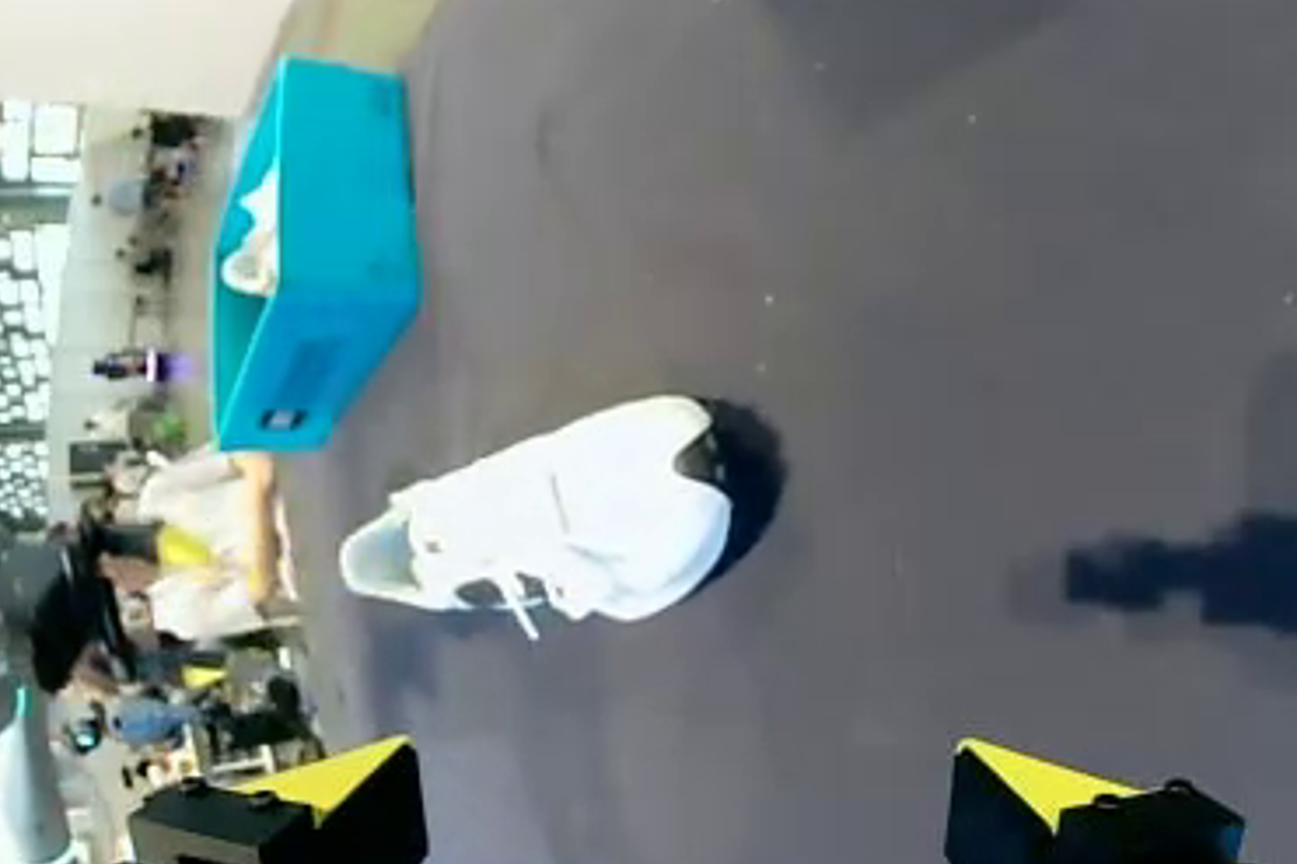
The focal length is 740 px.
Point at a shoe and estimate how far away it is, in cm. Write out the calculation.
Position in the image: (564, 512)
Endpoints: (511, 447), (567, 617)
Size in the image = sqrt((567 - 511)^2 + (617 - 447)^2) = 179 px
True size ≈ 9.3 cm
Distance = focal length * true size / size in the image = 740 * 9.3 / 179 = 38.4 cm
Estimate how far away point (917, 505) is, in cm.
29.9
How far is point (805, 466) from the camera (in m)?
0.339
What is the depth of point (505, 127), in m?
0.515
